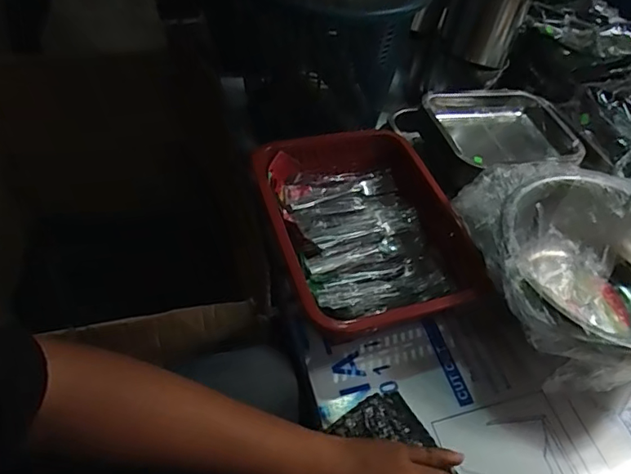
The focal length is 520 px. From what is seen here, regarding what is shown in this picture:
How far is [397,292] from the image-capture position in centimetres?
69.1

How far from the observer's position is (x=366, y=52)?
2.399 ft

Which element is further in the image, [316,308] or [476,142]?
[476,142]

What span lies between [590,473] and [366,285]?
13.63 inches

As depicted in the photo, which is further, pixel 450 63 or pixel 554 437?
pixel 450 63

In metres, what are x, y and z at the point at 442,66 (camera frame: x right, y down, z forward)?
(0.260, -0.346, 1.033)

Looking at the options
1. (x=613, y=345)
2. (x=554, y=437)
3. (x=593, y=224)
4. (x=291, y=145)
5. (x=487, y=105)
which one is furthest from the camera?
(x=487, y=105)

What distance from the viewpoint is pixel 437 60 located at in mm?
1022

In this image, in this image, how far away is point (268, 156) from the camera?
76.9 centimetres

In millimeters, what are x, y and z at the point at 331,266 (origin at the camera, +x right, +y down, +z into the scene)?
(23, 41, 714)

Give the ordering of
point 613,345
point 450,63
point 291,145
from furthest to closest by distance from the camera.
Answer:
1. point 450,63
2. point 291,145
3. point 613,345

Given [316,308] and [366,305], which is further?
[366,305]

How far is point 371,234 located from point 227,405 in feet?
1.281

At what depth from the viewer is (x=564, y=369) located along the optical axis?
59.9 cm

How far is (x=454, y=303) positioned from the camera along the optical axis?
0.624 metres

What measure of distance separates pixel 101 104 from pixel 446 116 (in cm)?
65.9

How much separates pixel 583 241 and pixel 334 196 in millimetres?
374

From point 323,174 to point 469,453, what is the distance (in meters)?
0.460

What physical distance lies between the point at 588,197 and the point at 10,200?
108.8 centimetres

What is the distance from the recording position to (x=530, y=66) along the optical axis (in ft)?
3.482

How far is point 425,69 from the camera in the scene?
1.034 metres

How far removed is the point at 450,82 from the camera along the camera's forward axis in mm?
1062

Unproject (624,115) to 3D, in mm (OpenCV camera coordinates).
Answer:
(559, -220, 890)
